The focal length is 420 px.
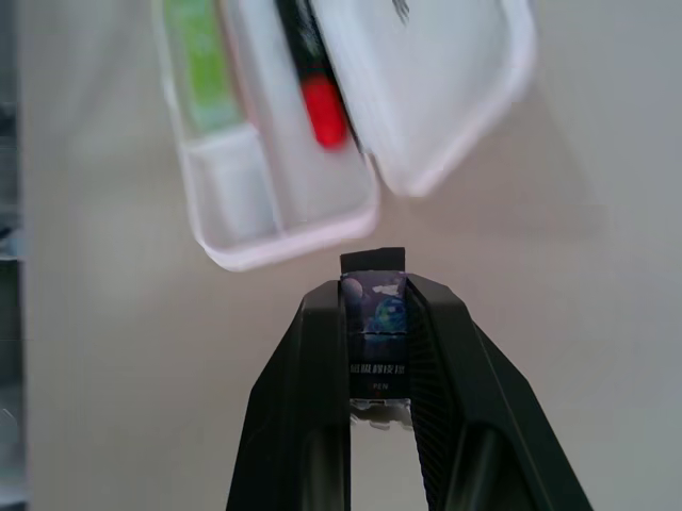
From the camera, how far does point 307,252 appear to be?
212 mm

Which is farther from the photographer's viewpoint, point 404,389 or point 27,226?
point 27,226

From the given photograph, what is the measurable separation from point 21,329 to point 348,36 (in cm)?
23.0

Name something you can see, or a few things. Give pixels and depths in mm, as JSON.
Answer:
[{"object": "small dark cylinder", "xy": [373, 318], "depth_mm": 91}]

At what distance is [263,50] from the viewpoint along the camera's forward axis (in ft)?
0.819

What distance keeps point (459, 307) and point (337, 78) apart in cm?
18.5

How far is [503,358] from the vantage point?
0.068 metres

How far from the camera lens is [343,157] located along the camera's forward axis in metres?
0.222

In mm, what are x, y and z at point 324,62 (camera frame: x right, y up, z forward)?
(-6, 105, 229)

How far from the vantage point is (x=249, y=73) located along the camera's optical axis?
246 millimetres

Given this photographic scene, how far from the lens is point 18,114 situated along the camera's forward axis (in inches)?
9.79

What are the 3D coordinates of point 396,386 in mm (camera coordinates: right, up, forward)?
(13, -27, 87)

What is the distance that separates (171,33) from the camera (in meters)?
0.246

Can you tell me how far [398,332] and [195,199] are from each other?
6.09 inches

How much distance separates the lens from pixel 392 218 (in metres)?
0.211

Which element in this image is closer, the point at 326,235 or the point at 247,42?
the point at 326,235

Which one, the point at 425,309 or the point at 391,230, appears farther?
the point at 391,230
